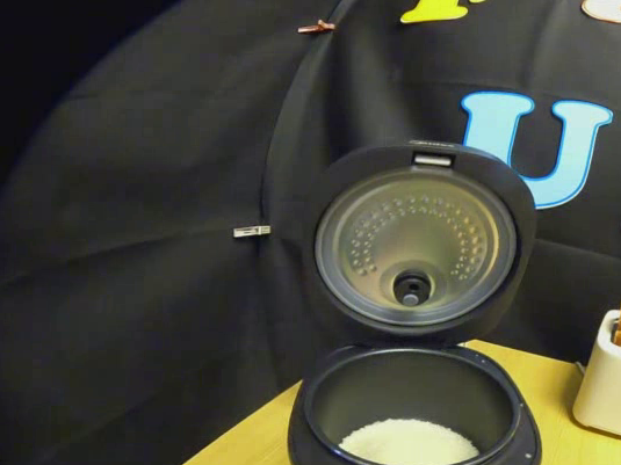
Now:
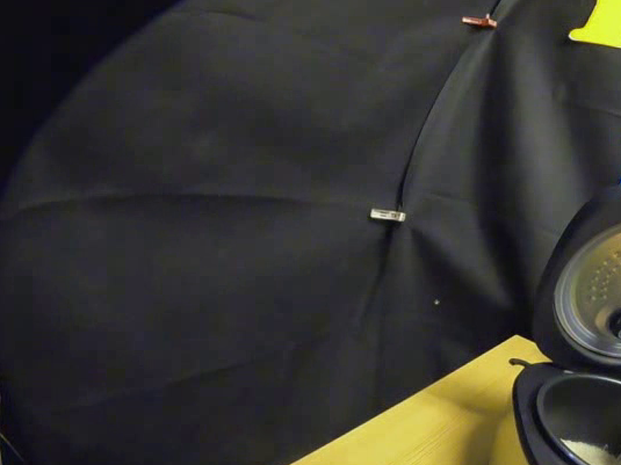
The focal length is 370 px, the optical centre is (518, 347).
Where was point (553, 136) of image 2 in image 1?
[388, 118]
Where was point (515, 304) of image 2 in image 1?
hidden
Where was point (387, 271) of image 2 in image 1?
[263, 284]
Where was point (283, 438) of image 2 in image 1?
hidden
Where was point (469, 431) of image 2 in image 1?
hidden
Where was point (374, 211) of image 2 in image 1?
[237, 231]
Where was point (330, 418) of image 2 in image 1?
hidden
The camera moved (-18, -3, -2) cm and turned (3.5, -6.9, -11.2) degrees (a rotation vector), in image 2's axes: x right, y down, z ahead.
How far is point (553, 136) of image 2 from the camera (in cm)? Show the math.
Match in image 1: (388, 118)
Lens distortion: too large to triangulate
Estimated depth ≈ 74.2 cm
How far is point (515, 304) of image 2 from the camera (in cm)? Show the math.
Match in image 1: hidden, so can't triangulate
Estimated depth ≈ 89.4 cm
